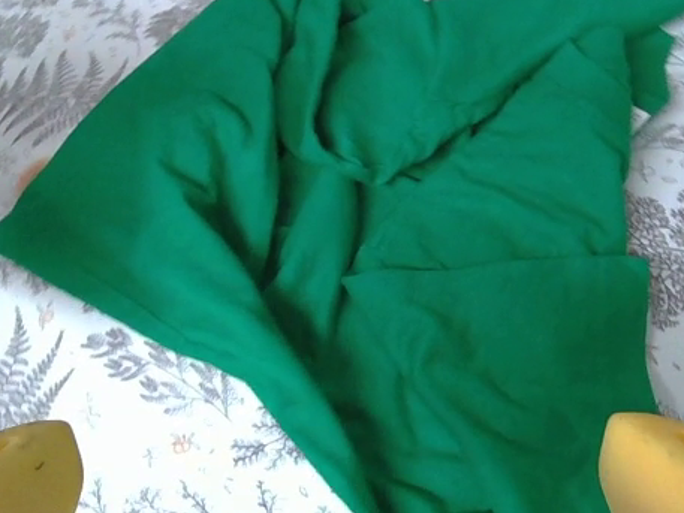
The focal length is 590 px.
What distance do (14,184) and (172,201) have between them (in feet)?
0.609

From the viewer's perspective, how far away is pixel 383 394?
0.276 metres

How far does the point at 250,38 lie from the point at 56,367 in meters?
0.237

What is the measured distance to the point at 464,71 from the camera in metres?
0.312

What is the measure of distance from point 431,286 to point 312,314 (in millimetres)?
61

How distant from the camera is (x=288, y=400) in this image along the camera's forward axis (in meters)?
0.269

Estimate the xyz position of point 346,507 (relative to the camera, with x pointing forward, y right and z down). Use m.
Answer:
(0.263, 0.002, 0.110)

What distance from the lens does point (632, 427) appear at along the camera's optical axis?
8.8cm

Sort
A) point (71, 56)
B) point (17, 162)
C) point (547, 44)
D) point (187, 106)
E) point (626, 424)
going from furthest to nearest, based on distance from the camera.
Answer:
point (71, 56) > point (17, 162) > point (187, 106) > point (547, 44) > point (626, 424)

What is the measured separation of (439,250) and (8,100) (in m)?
0.390

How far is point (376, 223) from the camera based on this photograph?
318 millimetres

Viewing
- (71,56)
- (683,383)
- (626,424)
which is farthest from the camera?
(71,56)

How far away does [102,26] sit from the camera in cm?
48.7

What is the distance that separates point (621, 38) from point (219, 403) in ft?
0.913

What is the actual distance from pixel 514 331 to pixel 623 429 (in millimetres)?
180

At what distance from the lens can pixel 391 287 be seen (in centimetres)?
28.6

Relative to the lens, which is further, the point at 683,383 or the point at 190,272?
the point at 190,272

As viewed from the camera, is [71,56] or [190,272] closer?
[190,272]

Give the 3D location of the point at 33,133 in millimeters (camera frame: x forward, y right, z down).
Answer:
(441, -239, -95)

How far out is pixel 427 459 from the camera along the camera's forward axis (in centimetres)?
26.0

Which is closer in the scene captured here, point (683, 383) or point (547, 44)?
point (683, 383)

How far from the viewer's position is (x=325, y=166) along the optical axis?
0.326 meters

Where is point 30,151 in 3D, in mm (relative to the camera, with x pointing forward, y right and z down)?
(431, -235, -79)
